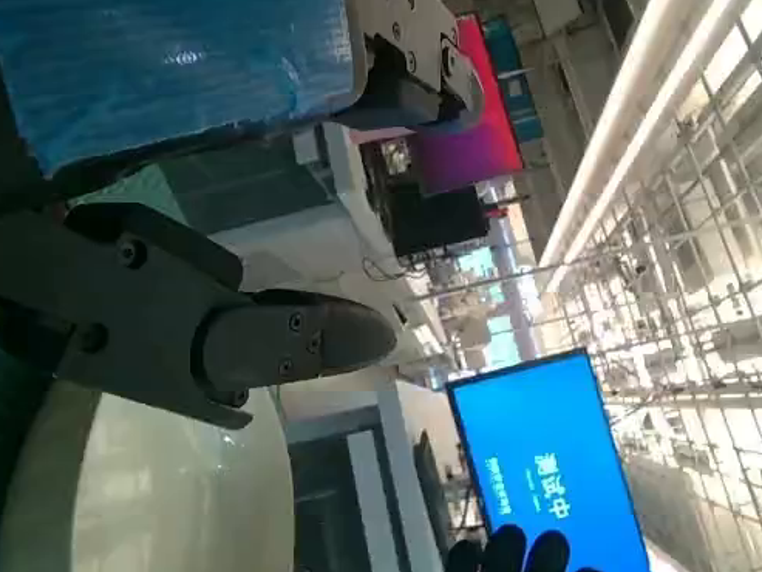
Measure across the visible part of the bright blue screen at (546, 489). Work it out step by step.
Physical size: about 33.5 cm
Edge pixels: (481, 508), (620, 468)
Size in pixels = sqrt((620 - 481)^2 + (508 - 468)^2) = 145 px
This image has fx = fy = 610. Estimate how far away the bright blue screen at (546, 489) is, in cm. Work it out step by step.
Depth = focal length * physical size / size in pixels = 610 * 33.5 / 145 = 140.9 cm
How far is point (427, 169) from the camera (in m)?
2.23
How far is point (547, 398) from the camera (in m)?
1.46
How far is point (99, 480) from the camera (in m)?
0.32
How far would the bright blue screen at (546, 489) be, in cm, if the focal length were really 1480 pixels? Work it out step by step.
Depth = focal length * physical size / size in pixels = 1480 * 33.5 / 145 = 341.9 cm
